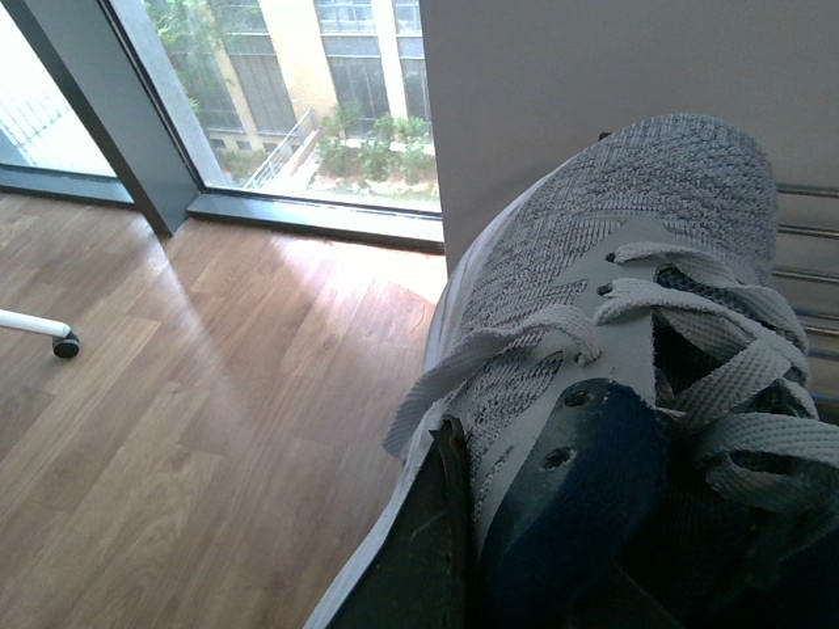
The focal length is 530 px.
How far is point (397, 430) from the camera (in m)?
0.124
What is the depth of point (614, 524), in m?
0.063
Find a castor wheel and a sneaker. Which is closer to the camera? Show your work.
Castor wheel: at (66, 347), depth ≈ 116.0 cm
Sneaker: at (616, 363), depth ≈ 8.4 cm
Compare the depths: 8.4 < 116.0
Closer to the camera: sneaker
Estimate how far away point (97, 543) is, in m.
0.878
